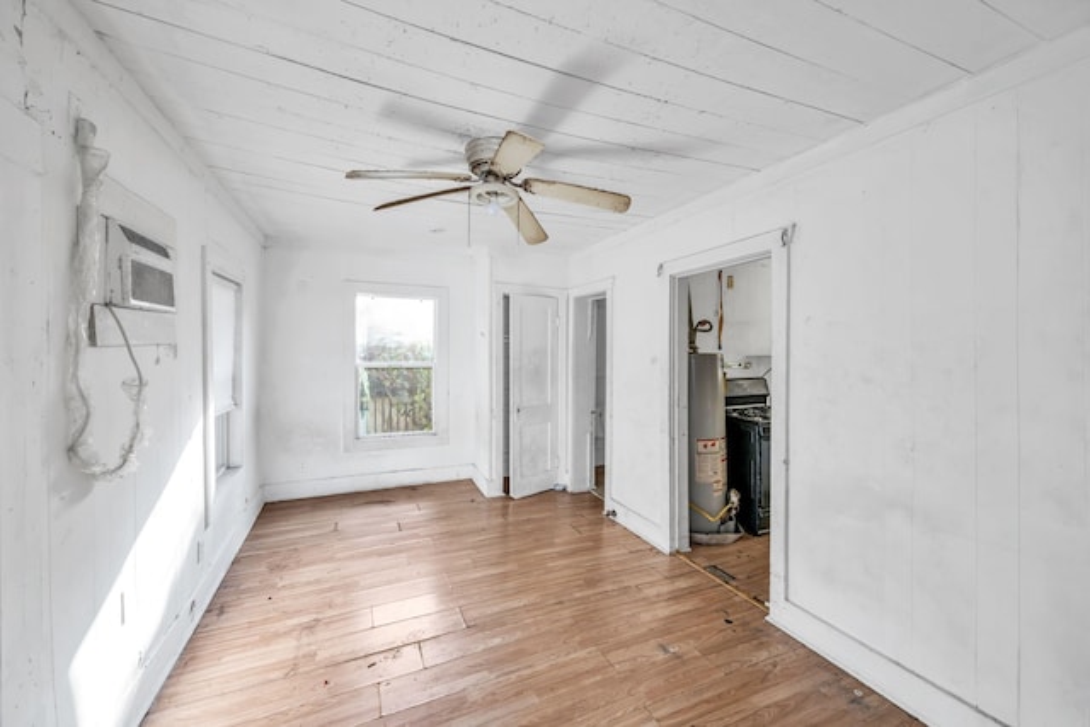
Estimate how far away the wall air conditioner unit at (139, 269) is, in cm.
158.0
